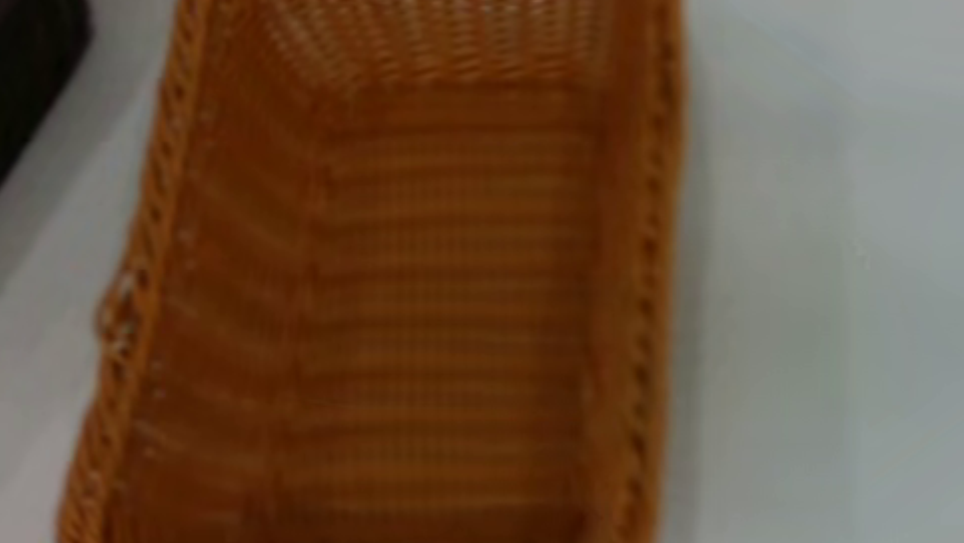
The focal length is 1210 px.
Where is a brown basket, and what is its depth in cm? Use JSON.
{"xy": [380, 410], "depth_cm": 48.7}
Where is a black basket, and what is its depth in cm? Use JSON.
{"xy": [28, 0], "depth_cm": 51.0}
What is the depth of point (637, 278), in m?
0.417
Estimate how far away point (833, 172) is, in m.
0.499
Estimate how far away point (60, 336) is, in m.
0.515
